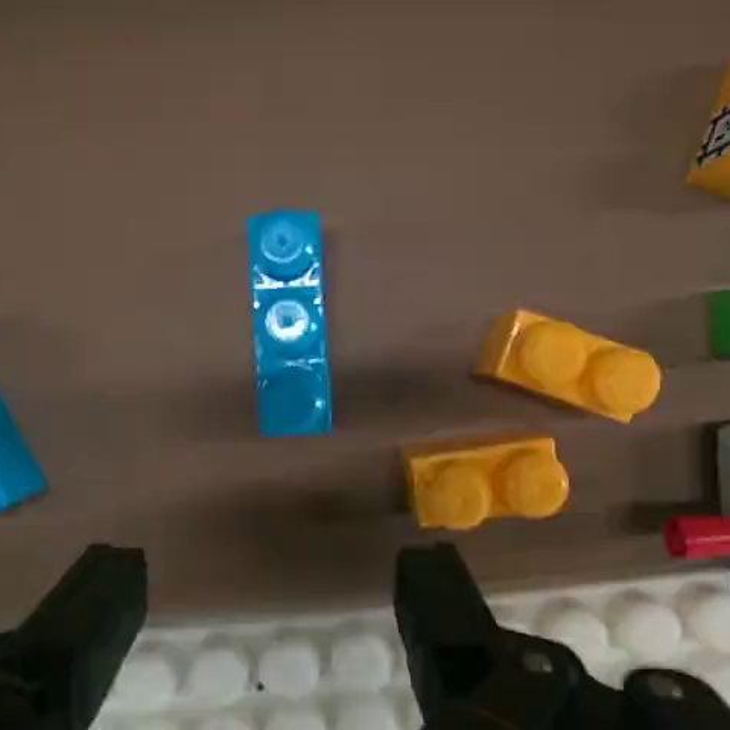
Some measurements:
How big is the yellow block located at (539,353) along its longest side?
About 7.3 cm
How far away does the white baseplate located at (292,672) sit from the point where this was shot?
About 25.6 cm
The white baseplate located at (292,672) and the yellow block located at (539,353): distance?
About 17.2 cm
